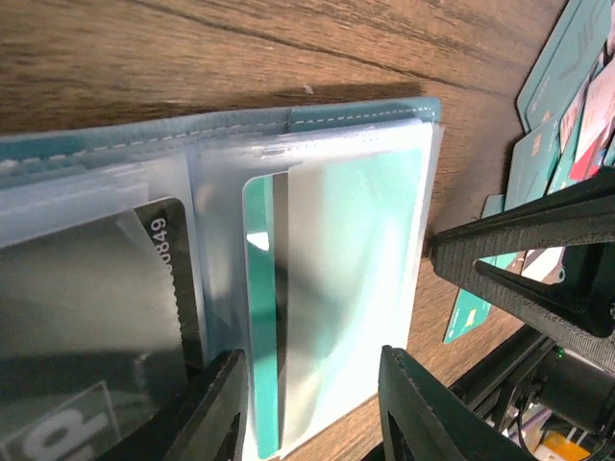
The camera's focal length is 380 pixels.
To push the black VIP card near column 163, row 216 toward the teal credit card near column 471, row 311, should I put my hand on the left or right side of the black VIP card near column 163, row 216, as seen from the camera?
left
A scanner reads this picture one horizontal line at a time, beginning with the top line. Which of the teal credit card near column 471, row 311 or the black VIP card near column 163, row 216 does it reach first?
the black VIP card
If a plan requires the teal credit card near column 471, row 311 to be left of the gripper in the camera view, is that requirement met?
no
